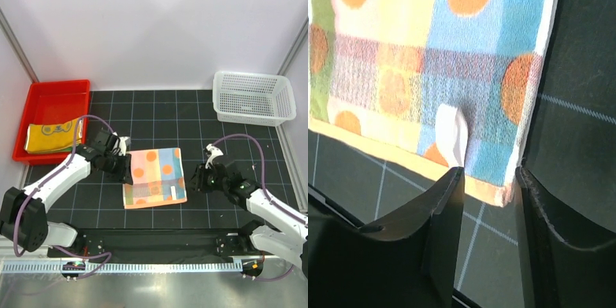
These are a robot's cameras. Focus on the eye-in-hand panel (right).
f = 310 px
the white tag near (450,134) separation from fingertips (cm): 7.8
